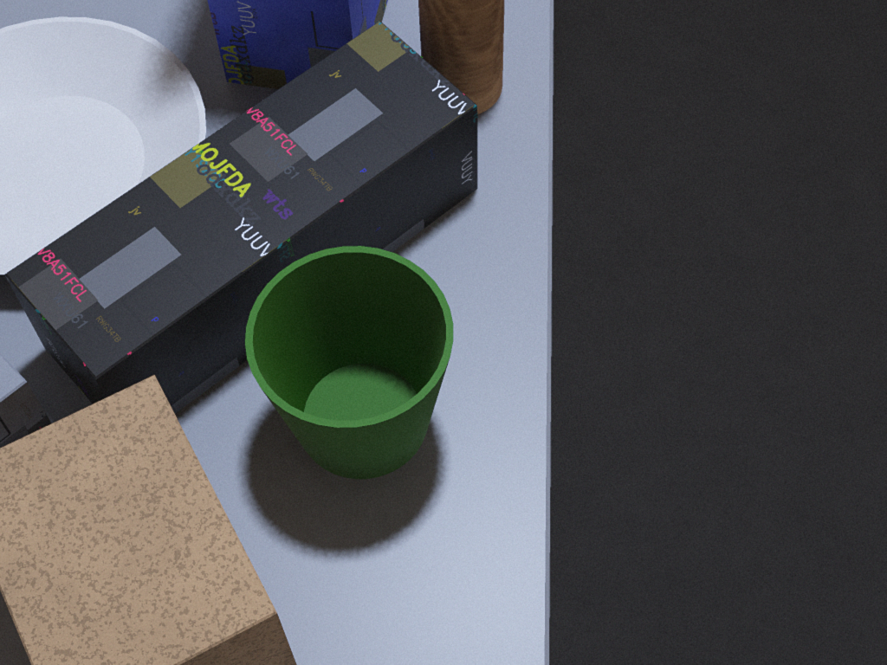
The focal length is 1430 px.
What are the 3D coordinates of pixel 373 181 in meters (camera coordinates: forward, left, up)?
(0.620, 0.030, 0.066)

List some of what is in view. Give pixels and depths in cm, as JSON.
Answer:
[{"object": "box", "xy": [250, 219], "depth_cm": 60.9}]

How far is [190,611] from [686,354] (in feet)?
4.034

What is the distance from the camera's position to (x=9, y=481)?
540 mm

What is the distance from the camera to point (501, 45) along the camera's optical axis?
2.263 ft

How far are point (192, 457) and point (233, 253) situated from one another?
9.9 centimetres

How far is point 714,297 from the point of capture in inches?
67.69

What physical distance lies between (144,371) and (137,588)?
0.109 meters

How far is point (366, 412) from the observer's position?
631 millimetres

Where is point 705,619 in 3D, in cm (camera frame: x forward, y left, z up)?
(152.3, -27.9, -30.6)

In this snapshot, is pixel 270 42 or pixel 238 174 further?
pixel 270 42

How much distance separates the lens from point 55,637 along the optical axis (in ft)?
1.673

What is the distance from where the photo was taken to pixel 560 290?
5.672 ft

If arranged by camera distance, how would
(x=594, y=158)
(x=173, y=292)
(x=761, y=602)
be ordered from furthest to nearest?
(x=594, y=158) → (x=761, y=602) → (x=173, y=292)

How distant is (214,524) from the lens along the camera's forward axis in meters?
0.530

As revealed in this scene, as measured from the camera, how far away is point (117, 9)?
2.482ft

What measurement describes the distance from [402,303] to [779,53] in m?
1.429

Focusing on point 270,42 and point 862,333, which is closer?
point 270,42
